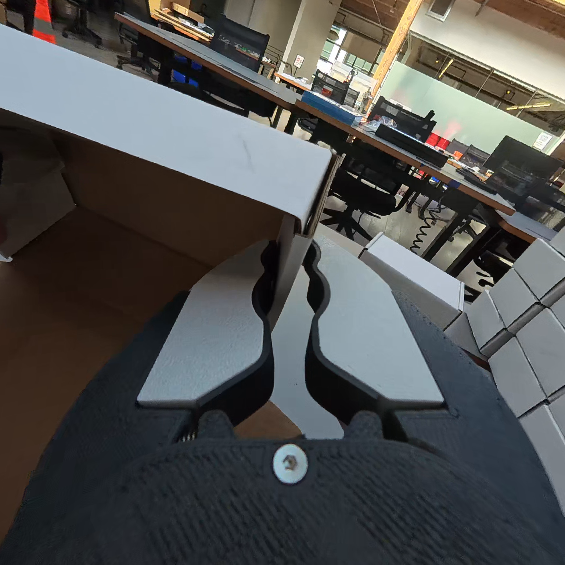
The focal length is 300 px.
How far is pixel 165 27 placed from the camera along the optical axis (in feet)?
11.891

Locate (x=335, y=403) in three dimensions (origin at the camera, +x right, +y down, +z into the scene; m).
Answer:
(0.013, 0.029, 0.075)

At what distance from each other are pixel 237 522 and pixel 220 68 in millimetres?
1924

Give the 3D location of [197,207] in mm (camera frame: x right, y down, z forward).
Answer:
(-48, -43, 164)

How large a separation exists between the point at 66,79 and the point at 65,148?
0.073 metres

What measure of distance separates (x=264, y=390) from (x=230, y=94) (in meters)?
1.976

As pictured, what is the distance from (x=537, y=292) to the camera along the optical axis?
37.3 cm

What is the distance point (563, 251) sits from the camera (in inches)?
15.02

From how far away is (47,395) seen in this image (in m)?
0.155

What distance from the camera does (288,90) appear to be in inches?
76.68

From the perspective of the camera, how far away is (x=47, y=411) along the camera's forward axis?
0.497 feet

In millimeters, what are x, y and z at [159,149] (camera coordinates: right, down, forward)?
(-38, -41, 88)

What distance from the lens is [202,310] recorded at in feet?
0.289

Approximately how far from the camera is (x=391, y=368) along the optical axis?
0.072 metres

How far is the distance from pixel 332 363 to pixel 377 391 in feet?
0.038

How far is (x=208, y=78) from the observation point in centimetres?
171.8

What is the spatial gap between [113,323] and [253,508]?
16.3cm
